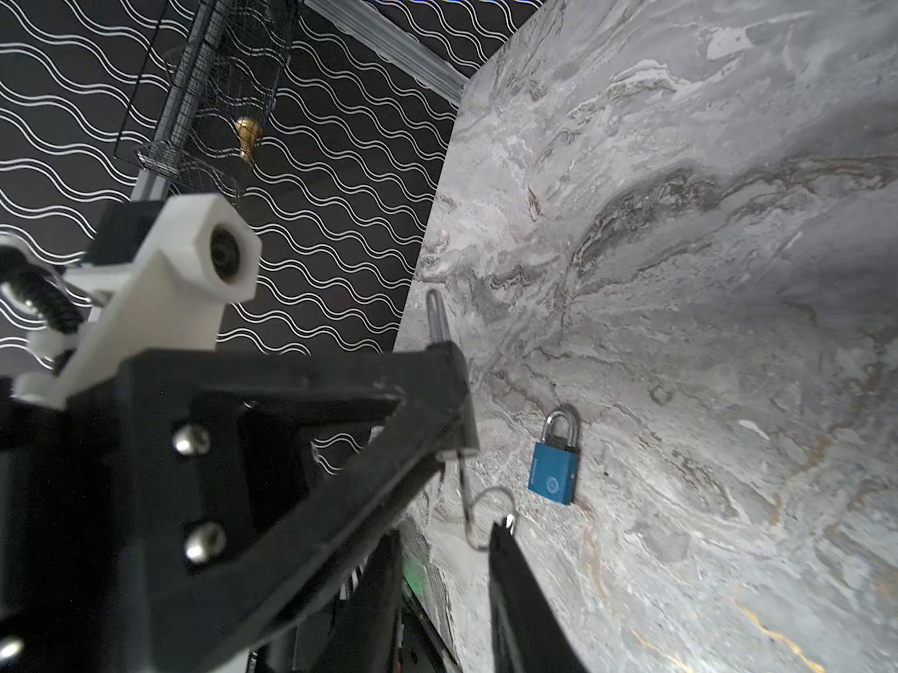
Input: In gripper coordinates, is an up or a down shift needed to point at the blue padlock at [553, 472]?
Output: down
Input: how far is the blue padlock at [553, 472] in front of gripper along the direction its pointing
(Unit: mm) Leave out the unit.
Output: 143
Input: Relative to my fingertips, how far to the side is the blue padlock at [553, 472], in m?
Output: 0.081 to the right
